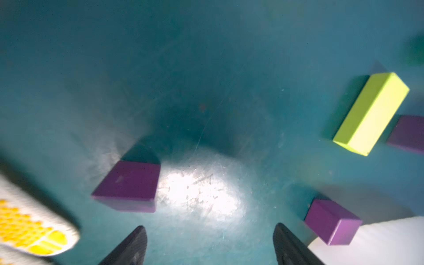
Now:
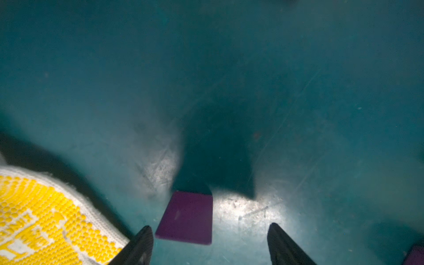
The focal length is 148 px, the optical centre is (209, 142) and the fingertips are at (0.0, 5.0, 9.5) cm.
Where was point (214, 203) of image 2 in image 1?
[161, 172]
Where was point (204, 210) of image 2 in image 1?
[149, 176]
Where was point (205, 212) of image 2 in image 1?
[151, 177]
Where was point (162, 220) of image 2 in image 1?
[101, 185]
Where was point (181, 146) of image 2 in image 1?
[125, 112]
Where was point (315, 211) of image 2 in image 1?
[250, 176]
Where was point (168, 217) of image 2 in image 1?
[109, 180]
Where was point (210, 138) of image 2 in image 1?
[157, 106]
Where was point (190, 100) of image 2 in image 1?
[136, 63]
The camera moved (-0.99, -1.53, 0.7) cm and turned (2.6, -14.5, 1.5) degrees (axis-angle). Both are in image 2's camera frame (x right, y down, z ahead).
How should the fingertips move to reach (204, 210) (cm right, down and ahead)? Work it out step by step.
Match in image 1: (149, 176)
Lens distortion: small
Corrected for the turn = (149, 176) rotated by (-2.6, 14.5, -1.5) degrees = (190, 182)
Shift in y = 182 - 210 = -28 px
Pixels from centre = 182 - 142 = 40 px
Depth = (focal length * move down - pixels from centre * move ahead) / shift = (148 * (-1.53) - 40 * 0.7) / (-28) = (-226.44 - 28) / (-28) = -254.44 / (-28) = 9.1 cm
Right of the camera ~ -0.3 cm
Down from the camera ~ 3.8 cm
Offset = (right, down, depth) - fingertips = (-0.3, 3.8, 9.1) - (0.0, 5.0, 9.5) = (-0.3, -1.2, -0.4) cm
If I closed now, would that point be between the fingertips? maybe
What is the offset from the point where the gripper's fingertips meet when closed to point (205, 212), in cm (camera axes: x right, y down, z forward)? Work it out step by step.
Match in image 1: (151, 177)
Lens distortion: small, but non-square pixels can throw off triangulation
Depth ~ 9.7 cm
Right of the camera ~ -0.2 cm
Down from the camera ~ 4.2 cm
Offset = (right, down, depth) - fingertips = (-0.2, 4.2, 9.7) - (0.0, 5.0, 9.5) = (-0.2, -0.8, 0.2) cm
If I closed now, would that point be between the fingertips? maybe
